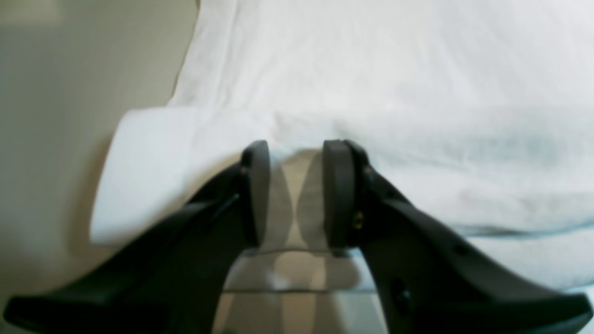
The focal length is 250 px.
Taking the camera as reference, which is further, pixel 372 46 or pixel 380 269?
pixel 372 46

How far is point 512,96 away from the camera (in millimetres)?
142

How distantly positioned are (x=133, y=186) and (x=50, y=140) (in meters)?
0.064

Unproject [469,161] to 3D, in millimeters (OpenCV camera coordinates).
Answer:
(88, -4, 132)

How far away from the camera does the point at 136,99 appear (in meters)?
0.155

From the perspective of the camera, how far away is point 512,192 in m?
0.124

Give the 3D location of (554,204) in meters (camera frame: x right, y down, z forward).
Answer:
(0.119, 0.016, 0.117)

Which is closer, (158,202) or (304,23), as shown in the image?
(158,202)

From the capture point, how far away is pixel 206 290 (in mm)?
73

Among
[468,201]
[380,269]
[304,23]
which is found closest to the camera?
[380,269]

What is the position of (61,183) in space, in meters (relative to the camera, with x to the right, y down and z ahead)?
(-0.131, 0.008, 0.136)

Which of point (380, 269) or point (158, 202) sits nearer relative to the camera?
point (380, 269)

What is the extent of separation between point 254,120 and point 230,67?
45 mm

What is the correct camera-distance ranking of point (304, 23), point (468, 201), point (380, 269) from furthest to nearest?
point (304, 23), point (468, 201), point (380, 269)

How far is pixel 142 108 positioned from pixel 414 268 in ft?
0.544

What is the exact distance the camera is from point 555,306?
4.0 cm

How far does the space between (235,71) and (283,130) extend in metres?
0.055

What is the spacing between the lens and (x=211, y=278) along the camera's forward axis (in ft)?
0.247

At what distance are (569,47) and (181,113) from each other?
238 millimetres

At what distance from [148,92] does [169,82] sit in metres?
0.014

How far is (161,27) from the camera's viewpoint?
174 millimetres

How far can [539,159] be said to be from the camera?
0.128 metres

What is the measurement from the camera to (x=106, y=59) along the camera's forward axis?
165mm
